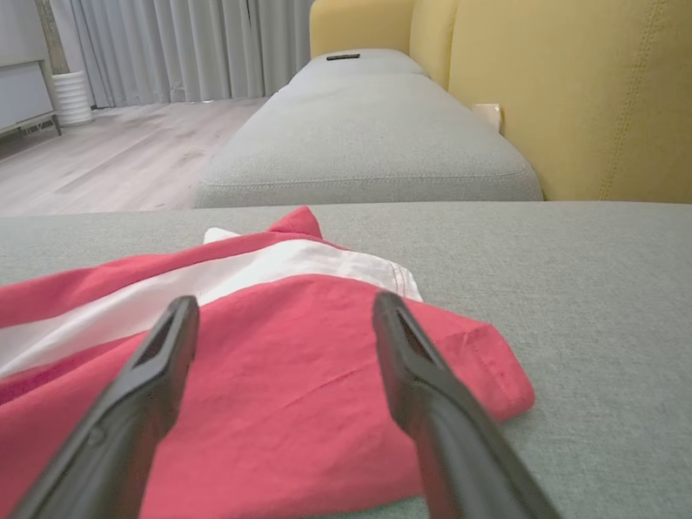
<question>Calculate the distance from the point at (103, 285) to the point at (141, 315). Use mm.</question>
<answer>around 28 millimetres</answer>
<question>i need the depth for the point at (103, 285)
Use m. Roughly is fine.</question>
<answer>around 0.21 metres</answer>
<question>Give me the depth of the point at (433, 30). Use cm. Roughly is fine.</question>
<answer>around 180 centimetres</answer>
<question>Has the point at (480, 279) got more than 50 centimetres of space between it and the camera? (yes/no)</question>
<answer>no</answer>
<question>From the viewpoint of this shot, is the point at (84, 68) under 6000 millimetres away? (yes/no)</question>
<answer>yes</answer>
